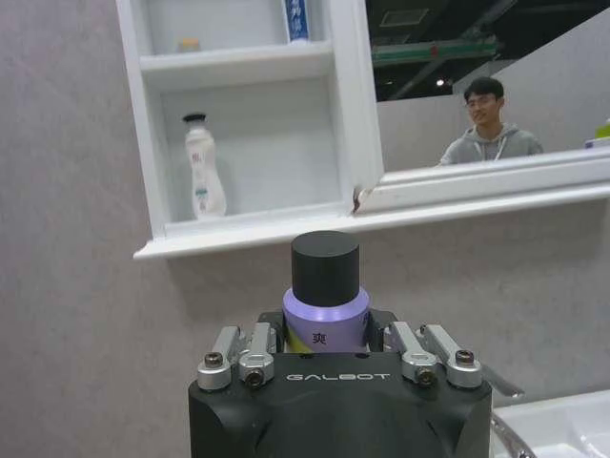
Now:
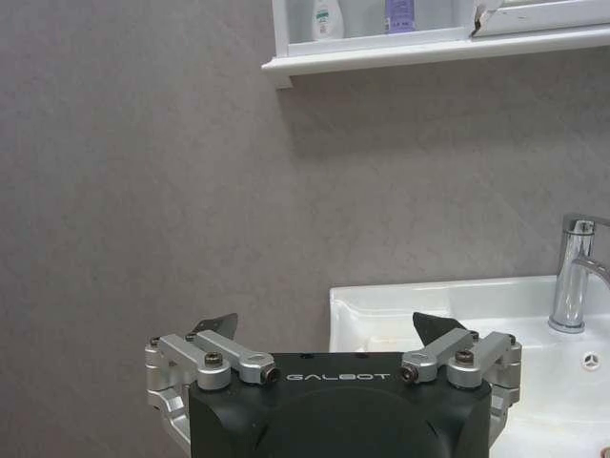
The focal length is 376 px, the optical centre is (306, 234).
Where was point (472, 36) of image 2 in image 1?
[353, 213]
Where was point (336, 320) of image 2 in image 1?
out of view
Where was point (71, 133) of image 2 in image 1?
out of view
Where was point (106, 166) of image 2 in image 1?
out of view
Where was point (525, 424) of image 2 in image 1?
out of view
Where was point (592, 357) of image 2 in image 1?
out of view
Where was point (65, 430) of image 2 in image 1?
out of view
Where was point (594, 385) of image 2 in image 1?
out of view
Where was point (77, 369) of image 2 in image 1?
out of view
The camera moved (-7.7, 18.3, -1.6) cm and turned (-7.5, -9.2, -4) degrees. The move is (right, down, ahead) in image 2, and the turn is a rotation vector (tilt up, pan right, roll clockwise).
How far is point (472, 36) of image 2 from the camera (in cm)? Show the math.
Match in image 1: (353, 213)
Lens distortion: small
With the camera's turn undone = (353, 213) rotated by (7.5, 9.2, 4) degrees = (421, 167)
Parallax in y = 167 − 36 = 131 px
Pixels from centre = 167 − 234 = -67 px
Depth = (focal length × move down − pixels from centre × move ahead) ÷ parallax = (376 × 18.3 − (-67) × (-1.6)) ÷ 131 = (6880.8 − 107.2) ÷ 131 = 6773.6 ÷ 131 = 51.7 cm
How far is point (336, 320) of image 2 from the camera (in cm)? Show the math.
Match in image 1: out of view, so can't triangulate
Depth ≈ 63.7 cm
